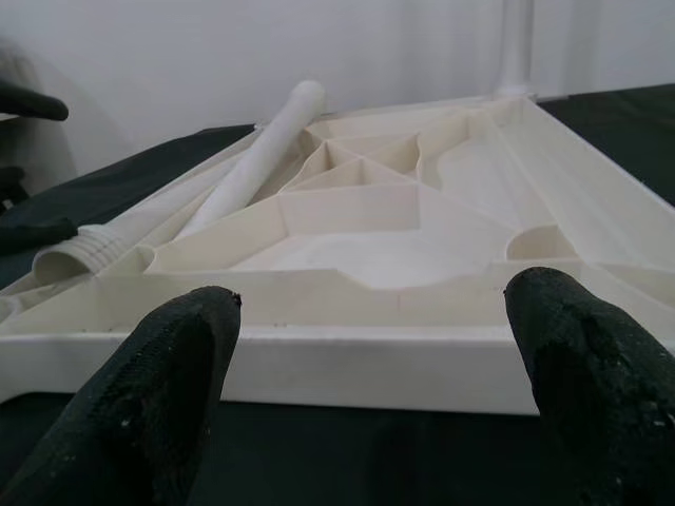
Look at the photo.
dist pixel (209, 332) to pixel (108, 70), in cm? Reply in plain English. The 3D distance between pixel (209, 332) and pixel (108, 70) comes to 94 cm.
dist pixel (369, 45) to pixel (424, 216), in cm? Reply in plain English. The 3D distance between pixel (369, 45) and pixel (424, 216) comes to 61 cm.
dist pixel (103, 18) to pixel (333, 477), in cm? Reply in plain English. The 3D distance between pixel (103, 18) and pixel (333, 477) comes to 94 cm.
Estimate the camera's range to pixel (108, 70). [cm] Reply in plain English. Pixel (108, 70) is at a depth of 84 cm.
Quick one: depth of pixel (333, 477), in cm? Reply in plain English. The camera sees pixel (333, 477) at a depth of 14 cm.
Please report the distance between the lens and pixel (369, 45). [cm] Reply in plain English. Along the camera's viewing axis, pixel (369, 45) is 77 cm out.
